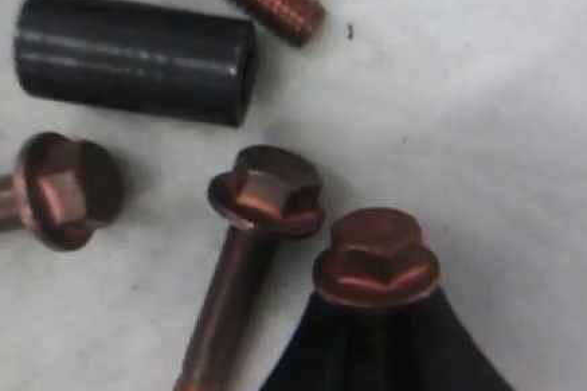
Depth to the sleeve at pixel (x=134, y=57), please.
98 millimeters.
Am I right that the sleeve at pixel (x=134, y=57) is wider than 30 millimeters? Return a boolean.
False
